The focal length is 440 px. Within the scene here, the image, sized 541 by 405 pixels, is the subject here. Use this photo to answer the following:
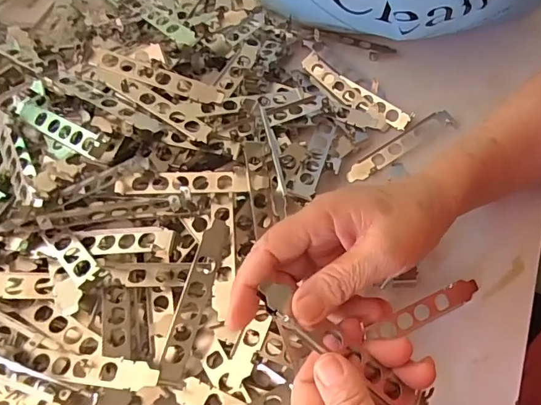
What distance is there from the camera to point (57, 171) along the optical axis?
37.9cm

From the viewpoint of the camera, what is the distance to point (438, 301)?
13.35 inches

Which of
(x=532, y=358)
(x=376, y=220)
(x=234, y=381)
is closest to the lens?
(x=376, y=220)

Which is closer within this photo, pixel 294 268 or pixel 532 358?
pixel 294 268

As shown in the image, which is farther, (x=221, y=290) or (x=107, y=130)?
(x=107, y=130)

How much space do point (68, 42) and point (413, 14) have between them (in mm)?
357

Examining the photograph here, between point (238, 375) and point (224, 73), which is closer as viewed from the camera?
point (238, 375)

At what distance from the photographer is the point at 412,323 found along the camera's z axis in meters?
0.33

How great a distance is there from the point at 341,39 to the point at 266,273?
0.32 meters

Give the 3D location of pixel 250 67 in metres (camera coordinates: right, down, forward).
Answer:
(-0.016, -0.129, 0.436)

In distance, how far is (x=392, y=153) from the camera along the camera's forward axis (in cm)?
41.0

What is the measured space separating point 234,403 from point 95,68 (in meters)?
0.30

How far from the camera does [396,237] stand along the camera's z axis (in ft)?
0.85

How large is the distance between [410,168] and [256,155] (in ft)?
0.48

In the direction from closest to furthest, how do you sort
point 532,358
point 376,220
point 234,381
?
point 376,220
point 234,381
point 532,358

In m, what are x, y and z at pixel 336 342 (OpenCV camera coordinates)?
(0.041, 0.085, 0.265)

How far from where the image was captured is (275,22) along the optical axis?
0.51m

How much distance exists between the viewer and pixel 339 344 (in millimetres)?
265

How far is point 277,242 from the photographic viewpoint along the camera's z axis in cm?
26.9

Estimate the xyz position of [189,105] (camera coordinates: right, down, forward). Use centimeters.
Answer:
(-6.7, -8.5, 41.4)

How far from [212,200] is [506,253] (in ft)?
0.84

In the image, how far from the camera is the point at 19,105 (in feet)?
1.44

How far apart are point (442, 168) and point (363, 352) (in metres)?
0.14
